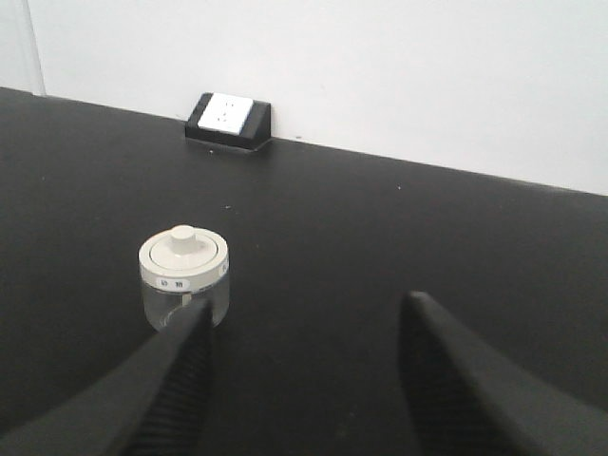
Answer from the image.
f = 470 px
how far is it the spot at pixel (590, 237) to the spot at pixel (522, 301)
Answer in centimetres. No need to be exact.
22 cm.
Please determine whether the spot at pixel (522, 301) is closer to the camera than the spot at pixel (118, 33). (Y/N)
Y.
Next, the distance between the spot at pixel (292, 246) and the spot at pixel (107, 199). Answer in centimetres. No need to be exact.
29 cm.
